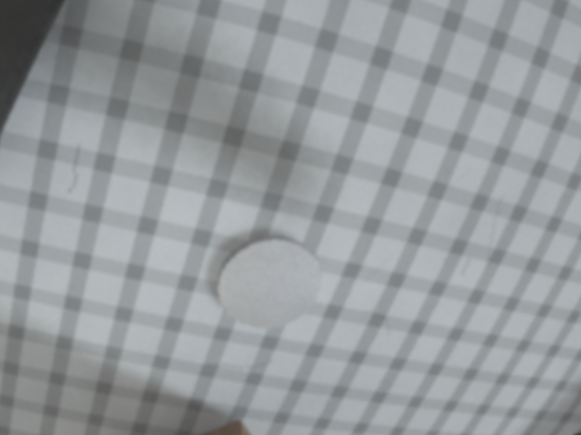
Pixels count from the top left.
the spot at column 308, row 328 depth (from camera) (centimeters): 13
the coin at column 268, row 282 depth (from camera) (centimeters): 12
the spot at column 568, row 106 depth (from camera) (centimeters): 11
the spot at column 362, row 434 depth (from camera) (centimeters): 14
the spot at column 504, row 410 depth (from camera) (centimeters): 15
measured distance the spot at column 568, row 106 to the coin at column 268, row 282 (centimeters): 7
